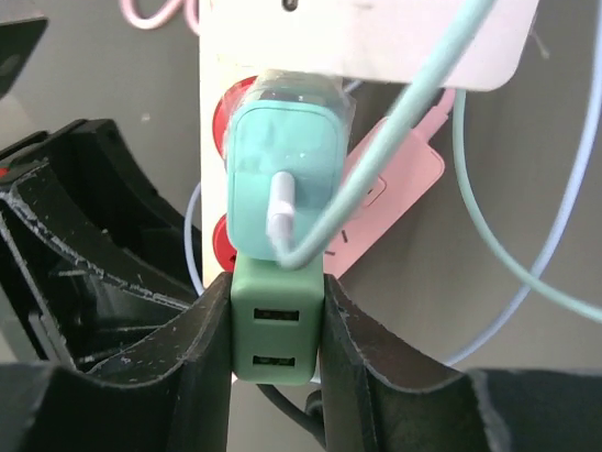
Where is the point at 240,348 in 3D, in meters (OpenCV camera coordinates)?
(-0.018, 0.035, 0.125)

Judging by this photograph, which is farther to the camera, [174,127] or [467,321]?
[174,127]

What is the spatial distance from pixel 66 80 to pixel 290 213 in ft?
1.18

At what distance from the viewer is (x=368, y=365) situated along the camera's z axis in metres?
0.07

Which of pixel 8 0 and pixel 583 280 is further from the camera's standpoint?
pixel 583 280

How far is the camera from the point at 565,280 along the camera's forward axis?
0.23 meters

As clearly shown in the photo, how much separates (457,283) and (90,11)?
1.167ft

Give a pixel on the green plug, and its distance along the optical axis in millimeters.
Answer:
(276, 332), 121 millimeters

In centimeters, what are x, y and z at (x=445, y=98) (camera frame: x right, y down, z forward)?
(7.9, -7.0, 23.7)

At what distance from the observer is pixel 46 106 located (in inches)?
14.92

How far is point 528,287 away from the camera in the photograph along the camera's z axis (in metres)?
0.24

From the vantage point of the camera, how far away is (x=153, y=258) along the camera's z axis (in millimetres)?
208

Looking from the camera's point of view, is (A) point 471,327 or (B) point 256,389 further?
(B) point 256,389

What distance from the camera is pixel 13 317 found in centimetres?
15.7

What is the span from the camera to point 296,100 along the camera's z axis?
10.1 cm

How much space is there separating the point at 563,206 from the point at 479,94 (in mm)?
75

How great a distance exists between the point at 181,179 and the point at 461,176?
19.9cm

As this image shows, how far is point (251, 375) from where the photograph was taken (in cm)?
12.8

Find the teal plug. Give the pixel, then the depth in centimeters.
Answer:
(290, 167), 10.6 centimeters
